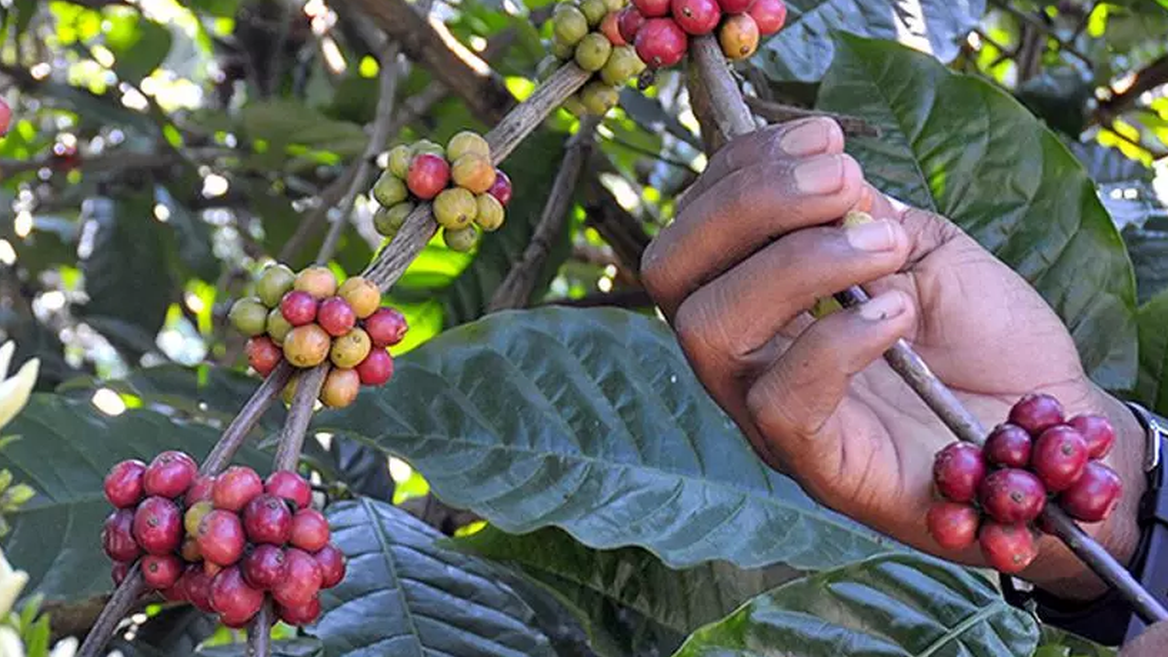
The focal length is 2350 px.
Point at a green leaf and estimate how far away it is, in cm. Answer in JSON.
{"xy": [596, 443], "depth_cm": 70.2}
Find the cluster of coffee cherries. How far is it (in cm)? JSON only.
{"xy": [220, 539], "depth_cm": 51.2}
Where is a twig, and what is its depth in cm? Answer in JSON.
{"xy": [911, 362], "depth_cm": 53.9}
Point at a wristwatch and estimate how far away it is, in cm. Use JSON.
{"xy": [1161, 539], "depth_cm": 64.0}
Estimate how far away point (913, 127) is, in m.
0.76
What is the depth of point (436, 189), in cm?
57.2
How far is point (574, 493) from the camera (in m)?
0.68
